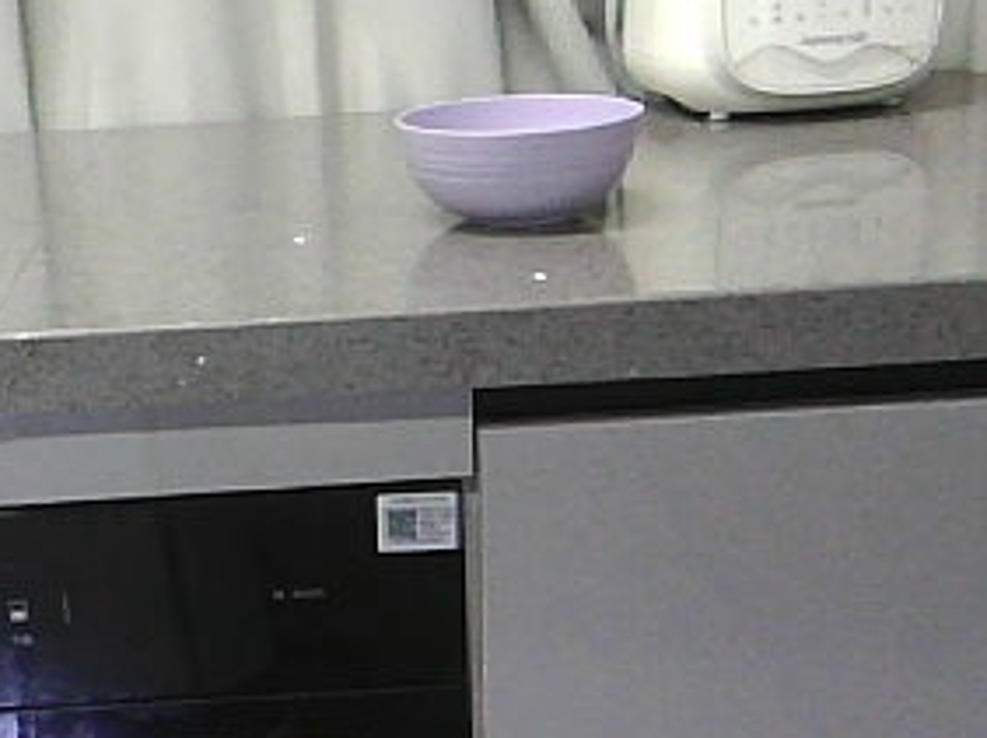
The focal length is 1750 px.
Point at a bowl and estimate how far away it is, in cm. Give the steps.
Position in the image: (512, 162)
Edges: (407, 160), (628, 160)
Apparent size = 628 - 407 = 221 px
Actual size ~ 11.6 cm
Depth = focal length * actual size / apparent size = 1750 * 11.6 / 221 = 91.9 cm
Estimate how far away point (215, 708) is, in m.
0.888
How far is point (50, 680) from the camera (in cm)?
88.3
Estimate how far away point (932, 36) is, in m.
1.194
